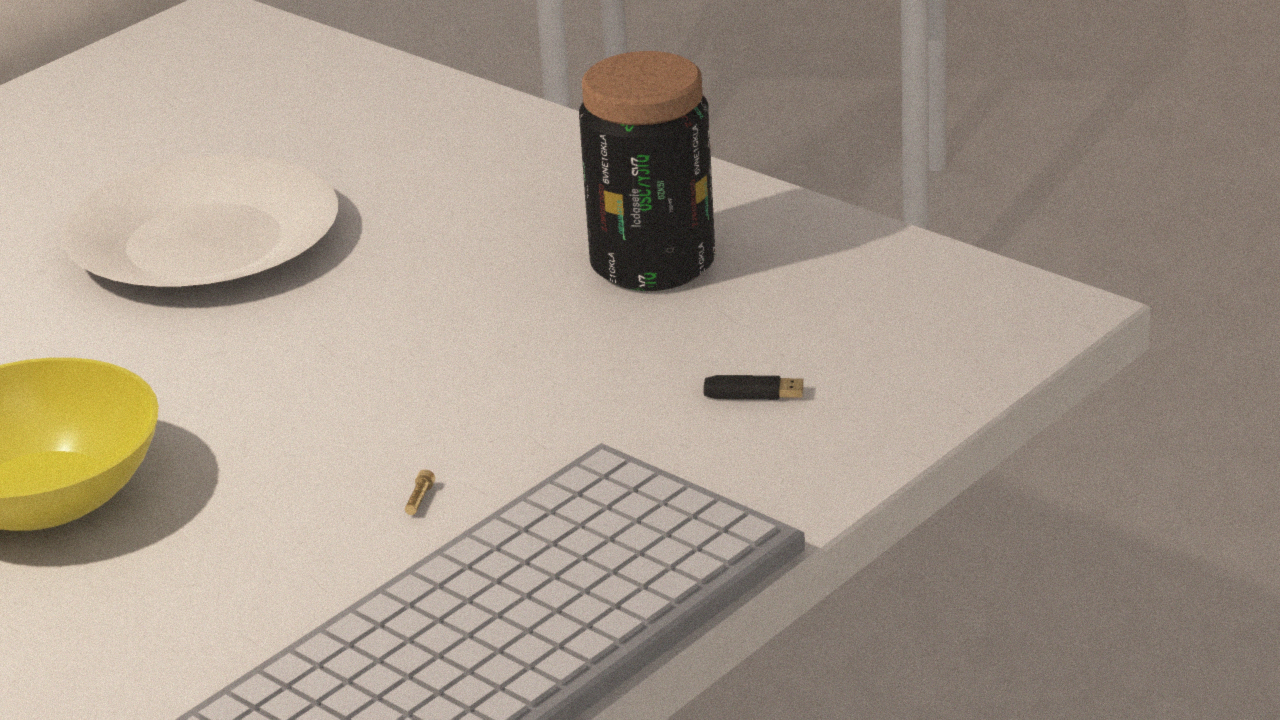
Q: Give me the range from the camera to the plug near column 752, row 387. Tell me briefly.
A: 4.9 feet from the camera.
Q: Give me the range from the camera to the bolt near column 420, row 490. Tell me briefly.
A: 4.6 feet from the camera.
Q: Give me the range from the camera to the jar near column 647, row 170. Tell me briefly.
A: 5.1 feet from the camera.
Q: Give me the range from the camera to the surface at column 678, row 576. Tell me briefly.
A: 4.3 feet from the camera.
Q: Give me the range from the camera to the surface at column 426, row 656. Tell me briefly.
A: 4.2 feet from the camera.
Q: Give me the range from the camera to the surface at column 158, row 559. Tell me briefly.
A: 4.6 feet from the camera.
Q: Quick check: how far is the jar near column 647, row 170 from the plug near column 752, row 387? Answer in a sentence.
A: The distance is about 0.5 feet.
